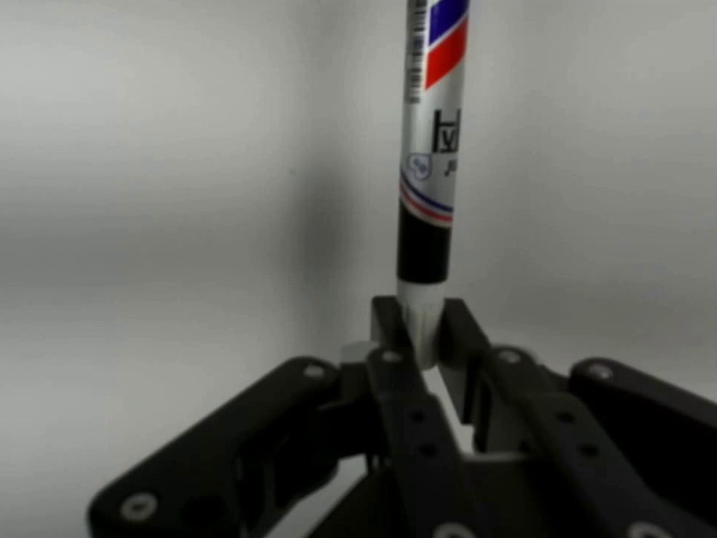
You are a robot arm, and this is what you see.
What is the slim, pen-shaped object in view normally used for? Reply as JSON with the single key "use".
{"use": "writing or drawing"}
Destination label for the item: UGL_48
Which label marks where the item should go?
The item should go to the place labelled UGL_48.
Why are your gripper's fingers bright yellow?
My gripper's fingers aren't yellow; they are black.
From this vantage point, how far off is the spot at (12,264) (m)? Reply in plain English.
Along the camera's viewing axis, the spot at (12,264) is 0.246 m out.
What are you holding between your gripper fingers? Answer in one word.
Marker
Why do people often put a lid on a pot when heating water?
A lid keeps heat and steam in, so the water boils sooner.
